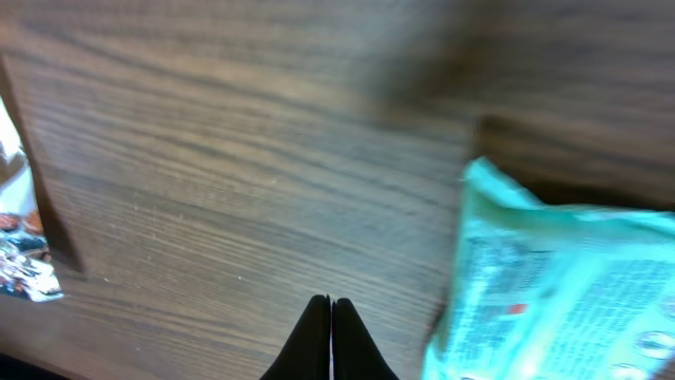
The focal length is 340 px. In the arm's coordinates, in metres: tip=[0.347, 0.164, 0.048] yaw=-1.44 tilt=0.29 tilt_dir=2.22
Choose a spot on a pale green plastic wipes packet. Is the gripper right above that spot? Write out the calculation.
Pale green plastic wipes packet: at (561, 311)
Where the gripper would land: (367, 206)
Error right in the image ≈ 0.075 m
Error up in the image ≈ -0.023 m
Image right, in the arm's axes = (cos(yaw), sin(yaw)) = (cos(-1.44), sin(-1.44)) = (0.130, -0.991)
Image up, in the arm's axes = (-sin(yaw), cos(yaw)) = (0.991, 0.130)
Move = error right * image right + error up * image up = 0.075 * (0.130, -0.991) + (-0.023) * (0.991, 0.130) = (-0.013, -0.077) m
Target = tip + move = (0.347, 0.164) + (-0.013, -0.077) = (0.334, 0.087) m
Length of the move = sqrt((-0.013)^2 + (-0.077)^2) = 0.078 m
Lined up (within 0.02 m)? 0.078 >= 0.02, so no
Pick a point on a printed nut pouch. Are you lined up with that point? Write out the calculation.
Printed nut pouch: at (29, 281)
Where the gripper would land: (367, 206)
Error right in the image ≈ -0.205 m
Error up in the image ≈ -0.081 m
Image right, in the arm's axes = (cos(yaw), sin(yaw)) = (cos(-1.44), sin(-1.44)) = (0.130, -0.991)
Image up, in the arm's axes = (-sin(yaw), cos(yaw)) = (0.991, 0.130)
Move = error right * image right + error up * image up = -0.205 * (0.130, -0.991) + (-0.081) * (0.991, 0.130) = (-0.107, 0.193) m
Target = tip + move = (0.347, 0.164) + (-0.107, 0.193) = (0.240, 0.357) m
Length of the move = sqrt((-0.107)^2 + 0.193^2) = 0.221 m
Lined up (within 0.02 m)? 0.221 >= 0.02, so no
